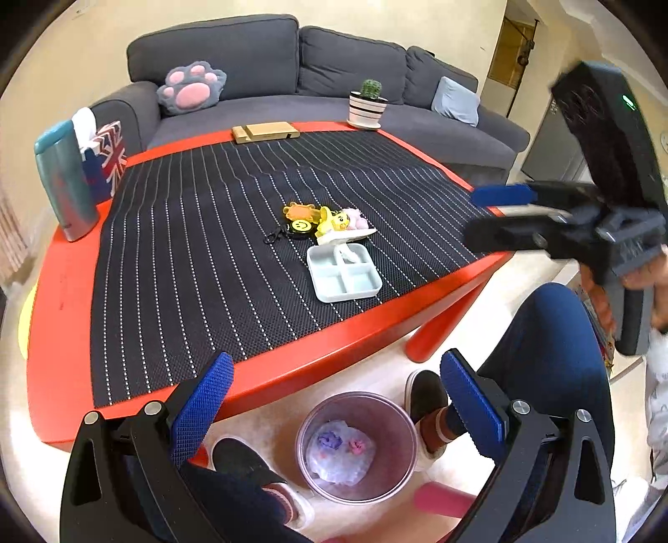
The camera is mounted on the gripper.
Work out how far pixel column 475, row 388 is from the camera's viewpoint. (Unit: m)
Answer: 0.08 meters
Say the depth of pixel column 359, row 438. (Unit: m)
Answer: 0.51 meters
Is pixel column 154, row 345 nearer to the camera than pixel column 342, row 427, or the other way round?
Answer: pixel column 154, row 345
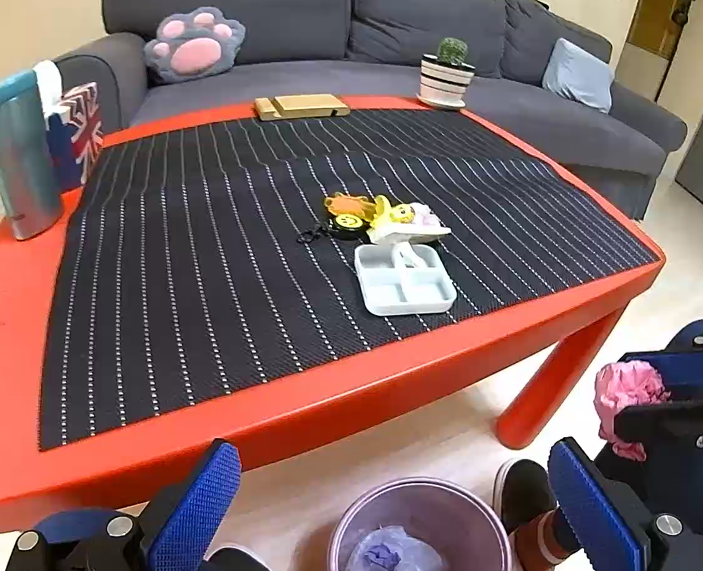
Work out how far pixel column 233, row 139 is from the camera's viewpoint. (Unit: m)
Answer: 0.43 meters
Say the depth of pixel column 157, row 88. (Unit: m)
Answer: 0.86 meters
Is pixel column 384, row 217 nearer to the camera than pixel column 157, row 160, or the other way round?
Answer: pixel column 384, row 217
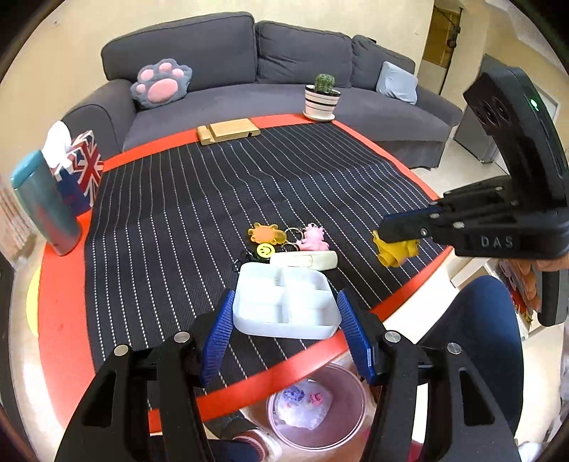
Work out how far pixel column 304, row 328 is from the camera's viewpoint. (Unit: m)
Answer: 0.10 meters
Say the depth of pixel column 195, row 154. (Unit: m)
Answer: 0.37 meters
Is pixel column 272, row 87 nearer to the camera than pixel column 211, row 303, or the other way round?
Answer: pixel column 211, row 303
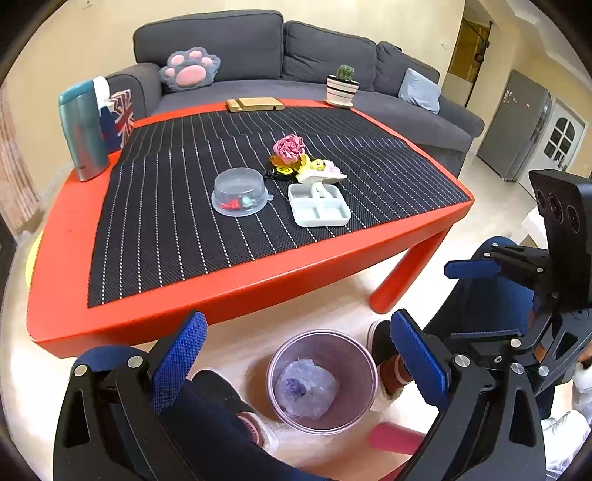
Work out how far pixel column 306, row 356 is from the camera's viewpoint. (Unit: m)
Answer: 0.53 meters
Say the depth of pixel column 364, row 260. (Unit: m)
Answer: 0.23 meters
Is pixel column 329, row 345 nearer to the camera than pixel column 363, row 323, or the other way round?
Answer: pixel column 329, row 345
